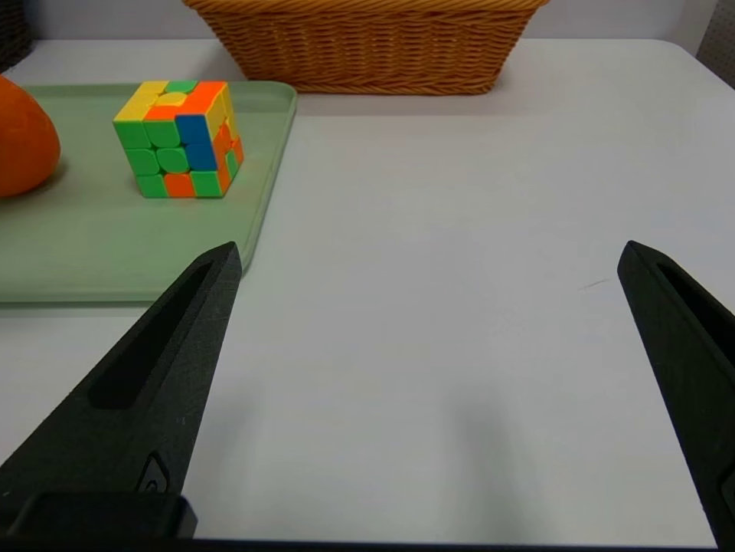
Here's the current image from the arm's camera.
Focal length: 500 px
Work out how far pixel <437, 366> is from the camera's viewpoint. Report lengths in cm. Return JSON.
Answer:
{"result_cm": 23}
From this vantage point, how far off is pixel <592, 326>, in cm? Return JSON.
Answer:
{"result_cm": 24}
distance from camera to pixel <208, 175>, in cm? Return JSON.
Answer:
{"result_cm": 32}
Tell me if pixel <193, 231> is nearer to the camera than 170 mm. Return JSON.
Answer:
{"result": false}
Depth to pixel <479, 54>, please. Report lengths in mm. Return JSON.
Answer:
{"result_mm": 411}
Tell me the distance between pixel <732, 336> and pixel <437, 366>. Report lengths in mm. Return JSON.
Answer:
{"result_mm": 151}
